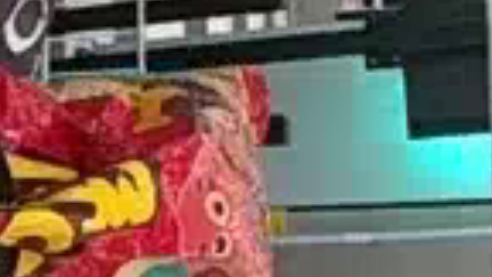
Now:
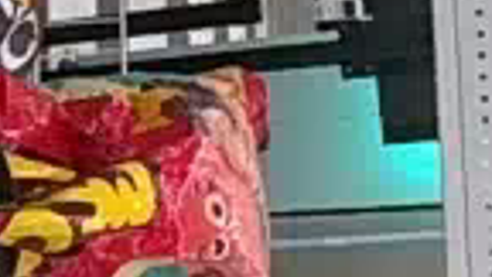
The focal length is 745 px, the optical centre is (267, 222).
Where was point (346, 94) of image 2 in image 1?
[371, 85]
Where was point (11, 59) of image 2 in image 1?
[17, 42]
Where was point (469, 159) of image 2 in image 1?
out of view
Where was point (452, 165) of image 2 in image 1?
out of view
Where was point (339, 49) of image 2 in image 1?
[365, 39]
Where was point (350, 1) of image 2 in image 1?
out of view
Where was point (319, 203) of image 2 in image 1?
[339, 197]
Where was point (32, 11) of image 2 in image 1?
out of view
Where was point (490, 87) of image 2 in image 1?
out of view
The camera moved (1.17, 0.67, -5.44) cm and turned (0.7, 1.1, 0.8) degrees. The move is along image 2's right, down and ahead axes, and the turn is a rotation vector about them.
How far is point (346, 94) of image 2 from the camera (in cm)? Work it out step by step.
Match in image 1: (371, 85)
Lens distortion: small
Corrected for the turn = (371, 85) rotated by (-0.7, -1.1, -0.8) degrees = (354, 93)
Shift in x = 354 - 346 = 8 px, too small to triangulate
Depth by eye ≈ 227.5 cm
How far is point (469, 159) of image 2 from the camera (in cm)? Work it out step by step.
Match in image 1: out of view, so can't triangulate
Depth by eye ≈ 54.1 cm
